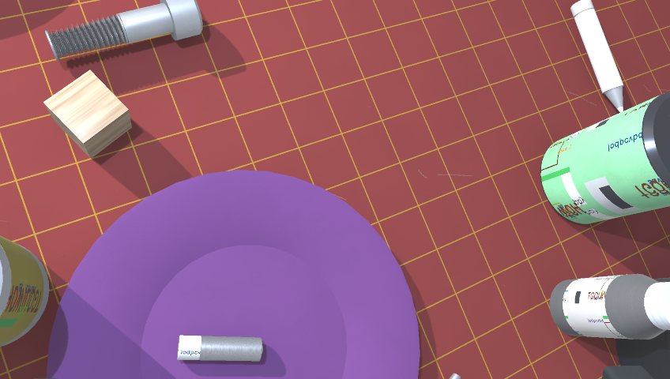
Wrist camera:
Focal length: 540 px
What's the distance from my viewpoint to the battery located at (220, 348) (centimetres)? 32.4
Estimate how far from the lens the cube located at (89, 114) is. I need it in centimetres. 31.7
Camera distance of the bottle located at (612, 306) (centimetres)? 35.9
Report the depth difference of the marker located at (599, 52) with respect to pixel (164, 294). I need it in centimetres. 13.7
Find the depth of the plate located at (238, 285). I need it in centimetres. 34.9
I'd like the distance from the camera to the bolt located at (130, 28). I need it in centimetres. 34.5
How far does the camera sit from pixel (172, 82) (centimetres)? 37.0
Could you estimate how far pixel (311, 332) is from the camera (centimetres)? 35.6
